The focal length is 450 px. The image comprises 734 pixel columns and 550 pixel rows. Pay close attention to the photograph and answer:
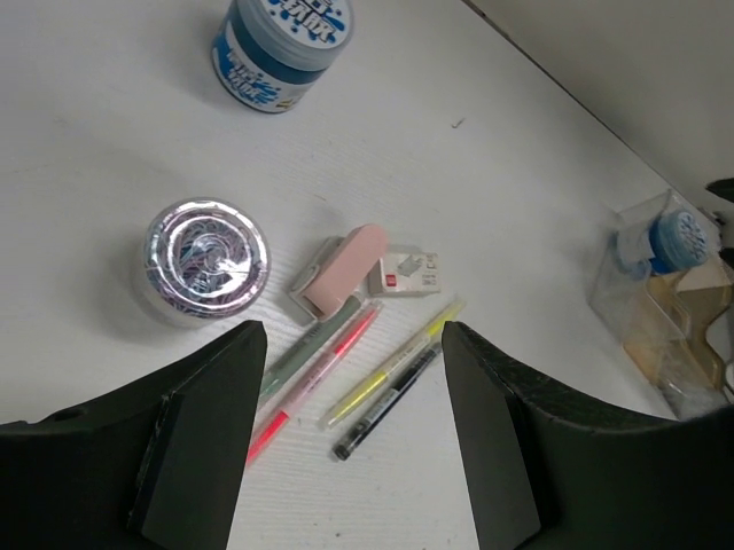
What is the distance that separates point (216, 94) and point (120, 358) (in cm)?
16.8

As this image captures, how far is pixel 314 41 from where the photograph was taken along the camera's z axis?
0.796 ft

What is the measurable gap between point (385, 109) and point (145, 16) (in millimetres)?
176

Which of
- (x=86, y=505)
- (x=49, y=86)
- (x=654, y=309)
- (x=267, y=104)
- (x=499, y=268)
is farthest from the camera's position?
(x=654, y=309)

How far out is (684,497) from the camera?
0.04 m

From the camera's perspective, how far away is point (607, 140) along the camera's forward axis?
0.57 metres

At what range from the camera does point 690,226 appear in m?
0.48

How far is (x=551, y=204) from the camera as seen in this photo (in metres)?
0.47

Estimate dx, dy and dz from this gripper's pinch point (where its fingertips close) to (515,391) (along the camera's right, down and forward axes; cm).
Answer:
(3.4, 0.5, -6.4)

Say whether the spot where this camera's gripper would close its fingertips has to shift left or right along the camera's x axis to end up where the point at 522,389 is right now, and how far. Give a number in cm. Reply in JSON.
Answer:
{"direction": "right", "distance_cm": 3.5}

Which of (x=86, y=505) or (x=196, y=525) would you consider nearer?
(x=86, y=505)

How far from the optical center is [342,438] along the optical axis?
0.29 m

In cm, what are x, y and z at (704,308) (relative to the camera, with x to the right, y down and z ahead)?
(40.6, 3.3, 53.8)

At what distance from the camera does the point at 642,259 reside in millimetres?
448

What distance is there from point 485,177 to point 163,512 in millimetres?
390

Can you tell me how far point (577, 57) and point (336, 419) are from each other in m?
0.50

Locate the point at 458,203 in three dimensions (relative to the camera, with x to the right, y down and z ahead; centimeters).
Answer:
(7.6, -6.7, 38.6)

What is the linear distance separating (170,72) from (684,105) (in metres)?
0.60

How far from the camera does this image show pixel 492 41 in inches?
18.18

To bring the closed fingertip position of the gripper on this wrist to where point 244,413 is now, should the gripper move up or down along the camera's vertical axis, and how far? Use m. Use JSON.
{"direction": "down", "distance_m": 0.021}

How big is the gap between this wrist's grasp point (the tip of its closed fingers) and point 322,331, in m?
0.14

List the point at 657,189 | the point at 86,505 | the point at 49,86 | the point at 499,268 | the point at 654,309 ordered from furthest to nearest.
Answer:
the point at 657,189 > the point at 654,309 > the point at 499,268 > the point at 49,86 > the point at 86,505

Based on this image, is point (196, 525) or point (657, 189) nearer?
point (196, 525)

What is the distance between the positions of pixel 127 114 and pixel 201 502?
0.23m

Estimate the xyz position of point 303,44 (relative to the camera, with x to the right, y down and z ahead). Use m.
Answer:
(-0.036, -0.127, 0.238)

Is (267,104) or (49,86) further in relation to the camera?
(267,104)

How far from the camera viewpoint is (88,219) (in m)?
0.23
